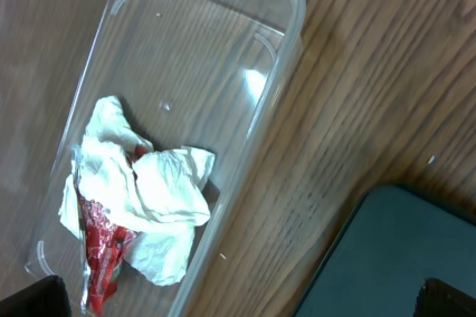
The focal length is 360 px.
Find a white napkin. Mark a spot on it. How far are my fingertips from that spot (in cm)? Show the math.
Where the fingertips would meet: at (239, 296), depth ≈ 9.5 cm
White napkin: at (155, 204), depth ≈ 26.0 cm
Forward = object depth - fingertip depth = 26.0 - 9.5 = 16.5 cm
Right of the fingertips ≈ -6.0 cm
Down from the fingertips ≈ -0.5 cm
Straight-line distance = √(forward² + right² + down²) = √(16.5² + (-6.0)² + (-0.5)²) = 17.6 cm
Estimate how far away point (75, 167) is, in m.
0.27
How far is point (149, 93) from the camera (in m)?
0.29
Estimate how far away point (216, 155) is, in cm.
28.1
